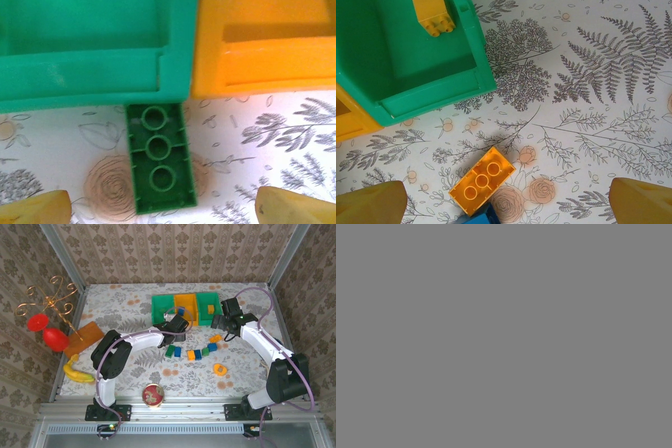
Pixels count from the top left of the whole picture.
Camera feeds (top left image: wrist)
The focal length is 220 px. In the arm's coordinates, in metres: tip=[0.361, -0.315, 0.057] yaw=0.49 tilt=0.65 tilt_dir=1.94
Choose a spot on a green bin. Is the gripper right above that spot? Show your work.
Green bin: pixel (73, 80)
Going straight down, the gripper lands at: (158, 192)
Error right in the picture ≈ -0.041 m
Error up in the picture ≈ 0.053 m
Picture right, in the arm's axes = (cos(yaw), sin(yaw)) = (cos(0.49), sin(0.49)) = (0.882, 0.471)
Picture up, in the arm's axes = (-sin(yaw), cos(yaw)) = (-0.471, 0.882)
Move = error right * picture right + error up * picture up = -0.041 * (0.882, 0.471) + 0.053 * (-0.471, 0.882) = (-0.061, 0.027) m
Goal = tip + move = (0.361, -0.315) + (-0.061, 0.027) = (0.300, -0.288) m
Length of the move = sqrt((-0.061)^2 + 0.027^2) = 0.067 m
Lined up (within 0.02 m)? 0.067 >= 0.02, so no
